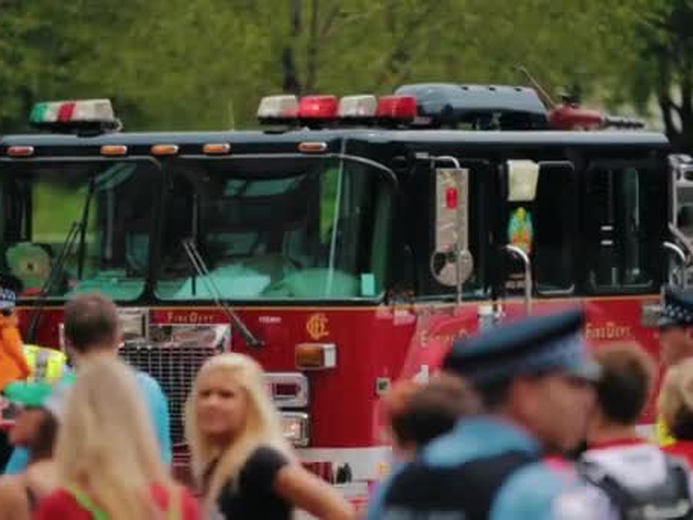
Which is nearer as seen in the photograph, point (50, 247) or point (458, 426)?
point (458, 426)

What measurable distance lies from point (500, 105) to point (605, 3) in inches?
910

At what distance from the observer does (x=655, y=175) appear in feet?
98.6

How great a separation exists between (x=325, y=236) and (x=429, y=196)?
0.59m

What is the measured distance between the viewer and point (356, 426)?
2650 cm

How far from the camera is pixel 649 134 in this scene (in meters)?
30.3

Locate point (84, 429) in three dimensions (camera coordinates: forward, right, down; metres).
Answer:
(12.80, -0.64, 0.41)

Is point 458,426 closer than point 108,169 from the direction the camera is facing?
Yes

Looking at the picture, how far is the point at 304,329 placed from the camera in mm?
26453

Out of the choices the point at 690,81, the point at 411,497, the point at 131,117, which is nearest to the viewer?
the point at 411,497

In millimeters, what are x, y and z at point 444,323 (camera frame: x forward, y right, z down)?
(27078, 505, 325)

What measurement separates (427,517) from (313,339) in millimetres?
15574

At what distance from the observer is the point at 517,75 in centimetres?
5153

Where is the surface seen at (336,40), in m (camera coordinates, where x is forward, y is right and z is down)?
(50.75, -0.10, -2.12)

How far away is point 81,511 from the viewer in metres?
12.8

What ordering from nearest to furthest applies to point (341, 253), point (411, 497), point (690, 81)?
point (411, 497)
point (341, 253)
point (690, 81)

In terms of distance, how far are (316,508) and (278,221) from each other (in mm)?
12689

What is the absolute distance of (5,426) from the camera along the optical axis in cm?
2322

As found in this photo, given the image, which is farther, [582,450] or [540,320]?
[582,450]

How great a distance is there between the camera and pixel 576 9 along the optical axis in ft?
170

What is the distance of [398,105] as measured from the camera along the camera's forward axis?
90.4 feet

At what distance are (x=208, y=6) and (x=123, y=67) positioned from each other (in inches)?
117

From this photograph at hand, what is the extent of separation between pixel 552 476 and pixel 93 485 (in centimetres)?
255
